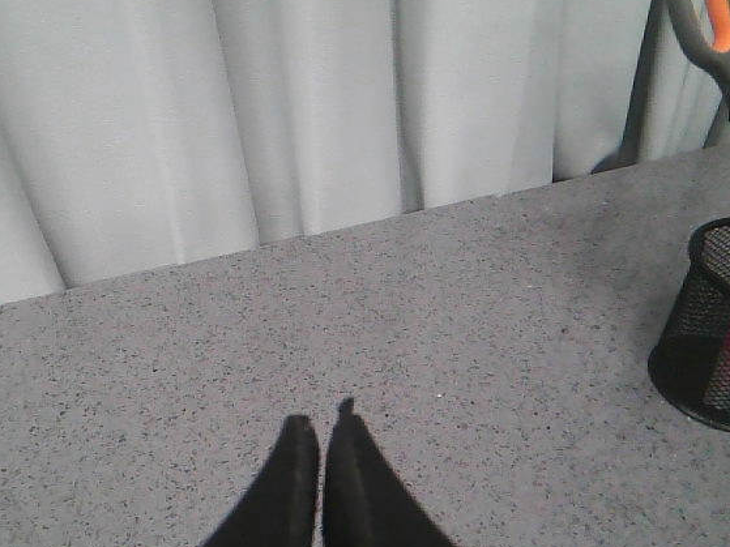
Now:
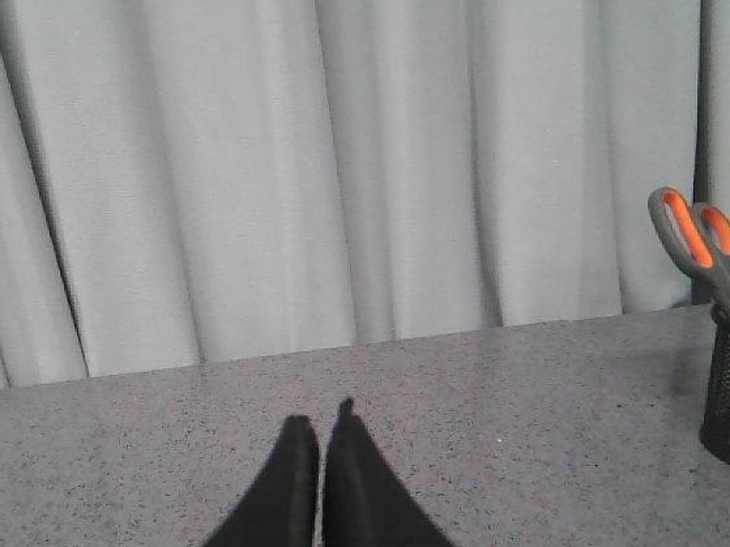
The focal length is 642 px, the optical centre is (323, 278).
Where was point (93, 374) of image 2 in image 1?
out of view
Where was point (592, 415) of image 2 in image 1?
[535, 347]
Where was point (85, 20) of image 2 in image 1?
out of view
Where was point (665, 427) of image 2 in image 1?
[613, 360]
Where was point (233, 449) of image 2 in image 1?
[122, 437]
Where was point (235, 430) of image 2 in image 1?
[122, 403]
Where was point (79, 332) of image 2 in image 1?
out of view
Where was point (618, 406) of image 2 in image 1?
[561, 331]
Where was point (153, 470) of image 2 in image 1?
[21, 484]
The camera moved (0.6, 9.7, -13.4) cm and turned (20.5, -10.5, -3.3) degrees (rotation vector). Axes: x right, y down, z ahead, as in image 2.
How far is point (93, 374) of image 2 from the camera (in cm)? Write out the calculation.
Same point in image 1: out of view, so can't triangulate
Estimated depth ~ 61.9 cm
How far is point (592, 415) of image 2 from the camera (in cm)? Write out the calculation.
Same point in image 1: (535, 347)
Lens distortion: small
With the camera's turn undone = (535, 347) rotated by (-20.5, 10.5, 3.3) degrees = (700, 639)
Parallax in y = 639 - 415 = 224 px
Pixels from centre = 639 - 278 = 361 px
Depth = (focal length * move down - pixels from centre * move ahead) / parallax = (642 * 9.7 - 361 * (-13.4)) / 224 = (6227.4 - (-4837.4)) / 224 = 11064.8 / 224 = 49.4 cm
